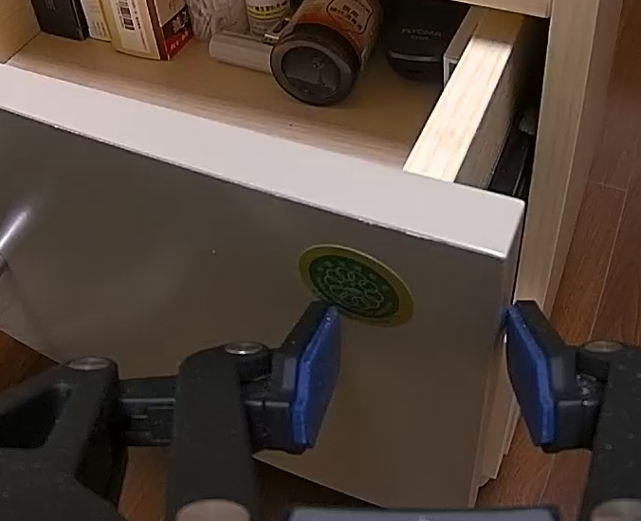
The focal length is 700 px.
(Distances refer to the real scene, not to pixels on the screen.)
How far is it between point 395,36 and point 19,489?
1.080 ft

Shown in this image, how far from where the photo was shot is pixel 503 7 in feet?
0.73

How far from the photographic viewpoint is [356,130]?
34.9 cm

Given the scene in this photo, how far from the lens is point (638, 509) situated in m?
0.06

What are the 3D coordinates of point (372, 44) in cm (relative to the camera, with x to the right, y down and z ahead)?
(2.6, -11.1, 35.3)

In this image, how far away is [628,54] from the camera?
2.986 ft

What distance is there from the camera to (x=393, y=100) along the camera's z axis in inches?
14.13

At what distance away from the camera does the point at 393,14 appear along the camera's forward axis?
35.7 centimetres

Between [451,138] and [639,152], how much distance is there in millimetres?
687

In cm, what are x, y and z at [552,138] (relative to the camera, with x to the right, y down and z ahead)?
(8.7, -4.5, 25.6)

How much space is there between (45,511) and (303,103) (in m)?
0.32

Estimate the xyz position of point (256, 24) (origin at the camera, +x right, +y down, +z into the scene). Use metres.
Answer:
(-0.038, -0.130, 0.381)

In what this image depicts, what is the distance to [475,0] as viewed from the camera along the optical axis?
226 mm

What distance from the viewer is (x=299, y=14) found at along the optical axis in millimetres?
346

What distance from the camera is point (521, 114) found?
270mm
